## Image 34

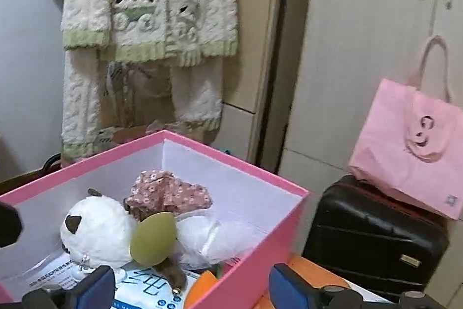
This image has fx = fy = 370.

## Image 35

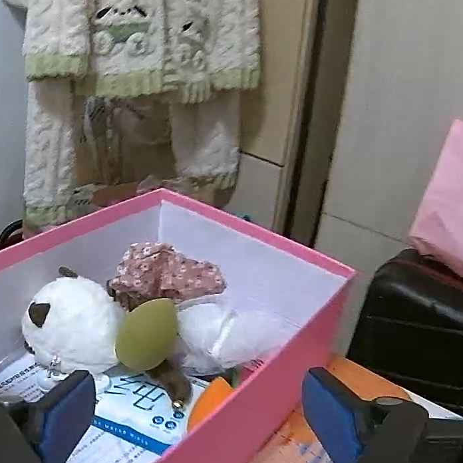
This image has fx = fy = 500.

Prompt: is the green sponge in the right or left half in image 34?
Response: left

